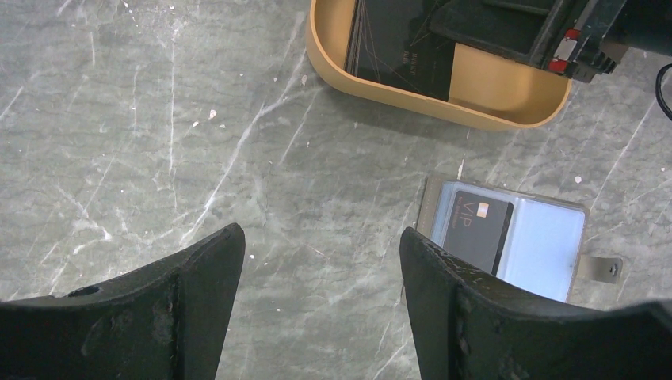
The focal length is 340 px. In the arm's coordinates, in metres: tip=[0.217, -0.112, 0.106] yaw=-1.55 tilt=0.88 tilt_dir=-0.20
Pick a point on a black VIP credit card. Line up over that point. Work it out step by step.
Black VIP credit card: at (482, 214)
Spot straight below the gripper: (291, 211)
Error right in the picture ≈ 0.147 m
Error up in the picture ≈ -0.002 m
Picture right, in the arm's axes = (cos(yaw), sin(yaw)) = (cos(-1.55), sin(-1.55)) = (0.021, -1.000)
Picture up, in the arm's axes = (-sin(yaw), cos(yaw)) = (1.000, 0.021)
Move = error right × picture right + error up × picture up = 0.147 × (0.021, -1.000) + (-0.002) × (1.000, 0.021) = (0.001, -0.147) m
Goal = tip + move = (0.217, -0.112) + (0.001, -0.147) = (0.218, -0.259) m
Length of the move = √(0.001² + (-0.147)²) = 0.147 m
Lined up to begin with (within 0.02 m)? 0.147 ≥ 0.02, so no
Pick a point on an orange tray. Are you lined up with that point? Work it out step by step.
Orange tray: at (507, 95)
Spot straight below the gripper: (291, 211)
Error right in the picture ≈ 0.170 m
Error up in the picture ≈ 0.092 m
Picture right, in the arm's axes = (cos(yaw), sin(yaw)) = (cos(-1.55), sin(-1.55)) = (0.021, -1.000)
Picture up, in the arm's axes = (-sin(yaw), cos(yaw)) = (1.000, 0.021)
Move = error right × picture right + error up × picture up = 0.170 × (0.021, -1.000) + 0.092 × (1.000, 0.021) = (0.096, -0.168) m
Goal = tip + move = (0.217, -0.112) + (0.096, -0.168) = (0.313, -0.280) m
Length of the move = √(0.096² + (-0.168)²) = 0.193 m
Lined up (within 0.02 m)? 0.193 ≥ 0.02, so no
